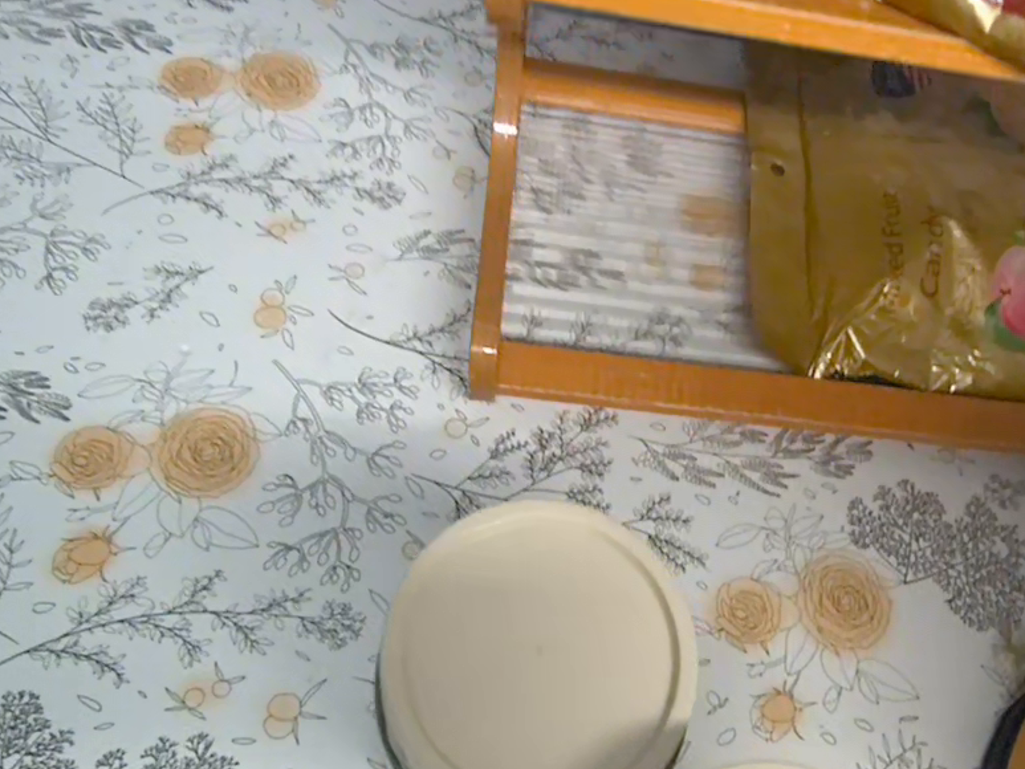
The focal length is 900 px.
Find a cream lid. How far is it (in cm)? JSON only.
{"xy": [539, 671], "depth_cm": 21.9}
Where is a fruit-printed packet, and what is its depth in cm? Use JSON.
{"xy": [999, 240], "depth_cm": 39.6}
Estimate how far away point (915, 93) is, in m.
0.431
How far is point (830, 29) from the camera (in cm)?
26.9
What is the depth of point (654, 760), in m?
0.213
